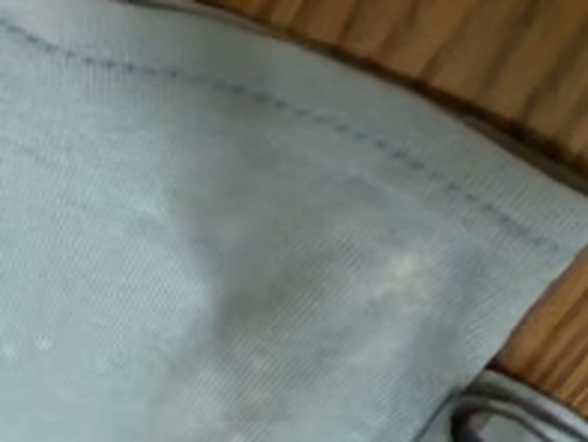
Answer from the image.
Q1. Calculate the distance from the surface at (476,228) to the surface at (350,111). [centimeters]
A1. 2.6

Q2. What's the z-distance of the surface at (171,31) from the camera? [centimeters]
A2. 13.5

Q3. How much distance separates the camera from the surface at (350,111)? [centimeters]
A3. 13.6

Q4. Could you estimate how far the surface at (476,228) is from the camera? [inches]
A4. 5.6

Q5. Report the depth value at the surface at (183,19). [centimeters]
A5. 13.3

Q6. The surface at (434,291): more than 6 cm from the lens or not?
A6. Yes.

